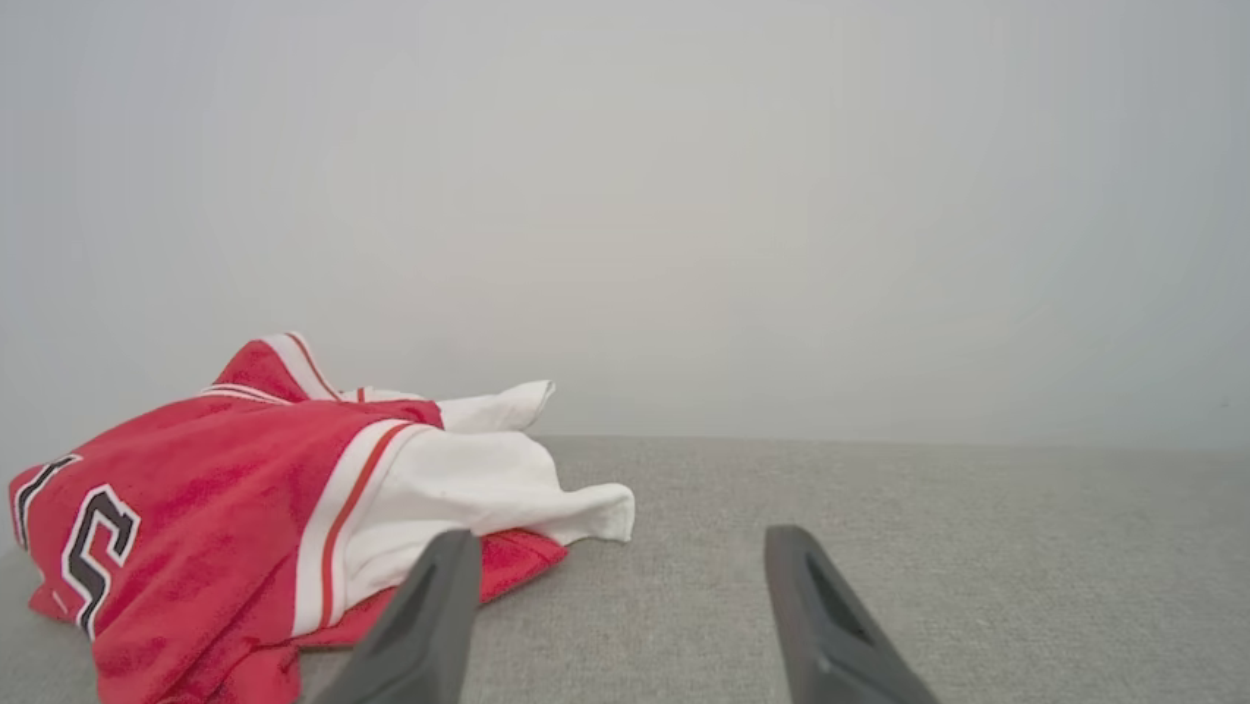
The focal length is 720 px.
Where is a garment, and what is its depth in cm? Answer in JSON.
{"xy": [238, 553], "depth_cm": 24.8}
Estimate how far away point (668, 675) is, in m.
0.257
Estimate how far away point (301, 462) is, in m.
0.258
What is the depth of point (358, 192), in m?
0.521
